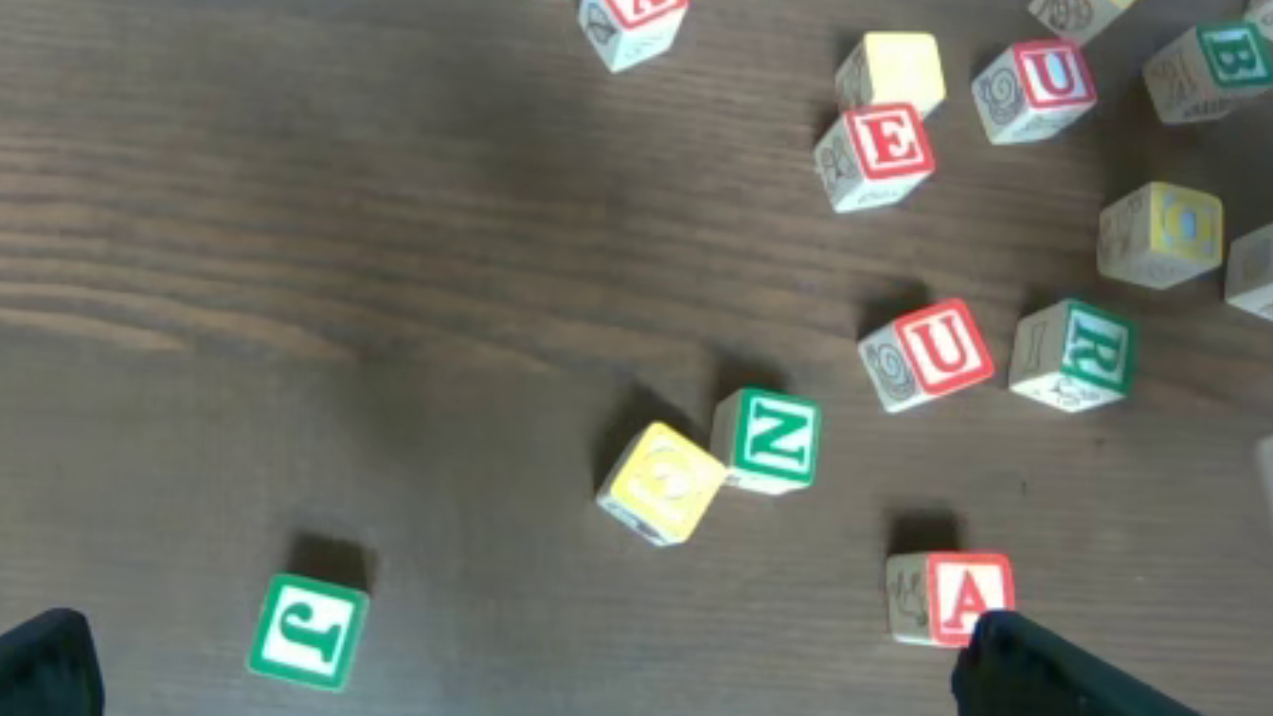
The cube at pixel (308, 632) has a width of 0.031 metres.
